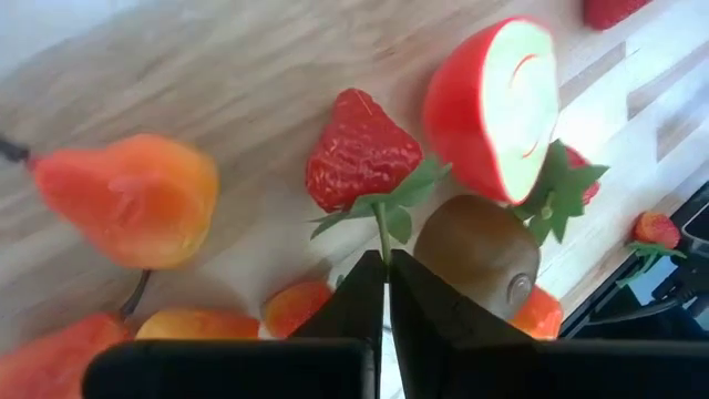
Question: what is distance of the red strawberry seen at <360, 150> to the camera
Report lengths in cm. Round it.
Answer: 9 cm.

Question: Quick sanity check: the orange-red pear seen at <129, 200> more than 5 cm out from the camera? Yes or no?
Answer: Yes.

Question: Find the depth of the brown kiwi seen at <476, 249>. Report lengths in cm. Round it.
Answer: 13 cm.

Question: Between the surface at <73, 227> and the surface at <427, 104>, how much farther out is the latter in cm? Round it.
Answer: 2 cm.

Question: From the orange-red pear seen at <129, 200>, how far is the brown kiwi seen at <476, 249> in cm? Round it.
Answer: 10 cm.

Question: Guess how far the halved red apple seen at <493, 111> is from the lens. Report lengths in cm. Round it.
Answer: 9 cm.

